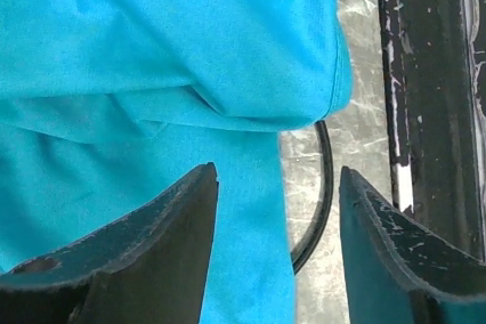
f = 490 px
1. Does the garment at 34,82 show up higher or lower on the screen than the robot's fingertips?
Higher
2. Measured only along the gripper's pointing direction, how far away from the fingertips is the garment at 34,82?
8.0 centimetres
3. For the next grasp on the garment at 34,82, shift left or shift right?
Left
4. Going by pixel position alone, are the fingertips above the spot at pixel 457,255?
Yes
